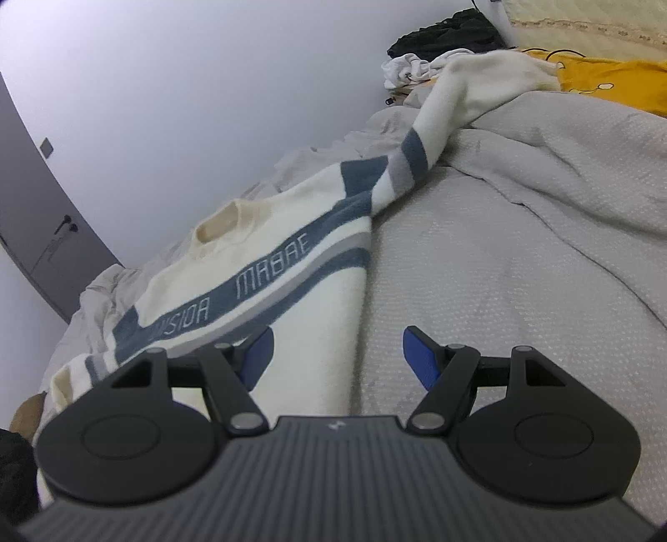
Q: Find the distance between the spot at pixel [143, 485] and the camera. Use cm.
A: about 3.3 centimetres
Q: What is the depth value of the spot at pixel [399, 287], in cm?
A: about 32.8 centimetres
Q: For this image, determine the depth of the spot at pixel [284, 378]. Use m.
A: about 0.285 metres
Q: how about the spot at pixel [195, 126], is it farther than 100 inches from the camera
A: no
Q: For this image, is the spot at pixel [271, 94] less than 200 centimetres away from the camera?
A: yes
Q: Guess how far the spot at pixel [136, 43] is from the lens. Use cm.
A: about 86.7 centimetres
